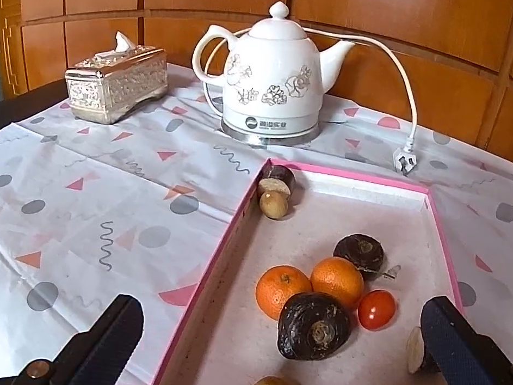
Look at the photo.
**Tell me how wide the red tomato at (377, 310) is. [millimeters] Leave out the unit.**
31

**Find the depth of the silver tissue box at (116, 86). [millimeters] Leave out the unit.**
485

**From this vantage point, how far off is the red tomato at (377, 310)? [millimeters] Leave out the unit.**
221

